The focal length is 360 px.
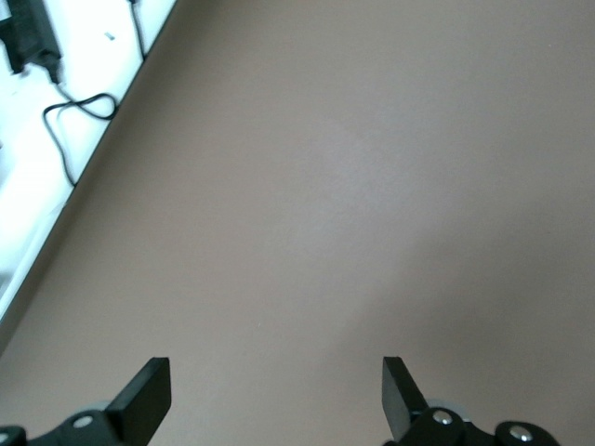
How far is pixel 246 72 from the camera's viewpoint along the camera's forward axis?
1.531 feet

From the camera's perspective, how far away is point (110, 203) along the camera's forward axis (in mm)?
538

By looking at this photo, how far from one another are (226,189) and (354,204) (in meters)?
0.173

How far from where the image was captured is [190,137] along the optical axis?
0.495 m

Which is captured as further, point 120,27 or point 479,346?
point 120,27

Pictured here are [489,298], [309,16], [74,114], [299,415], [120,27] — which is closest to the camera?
[489,298]

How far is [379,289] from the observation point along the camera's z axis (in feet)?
1.420

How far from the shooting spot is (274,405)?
0.479m

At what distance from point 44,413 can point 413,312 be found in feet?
2.039

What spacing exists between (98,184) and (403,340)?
488 mm

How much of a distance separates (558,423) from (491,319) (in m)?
0.127

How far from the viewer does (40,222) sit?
57.5 centimetres

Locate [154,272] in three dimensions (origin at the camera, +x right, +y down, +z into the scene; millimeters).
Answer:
(-211, 66, 522)

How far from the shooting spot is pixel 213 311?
0.498m

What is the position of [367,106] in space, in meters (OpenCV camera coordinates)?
(0.080, -0.143, 0.427)

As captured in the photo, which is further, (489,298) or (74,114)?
(74,114)

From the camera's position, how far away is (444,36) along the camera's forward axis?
400mm
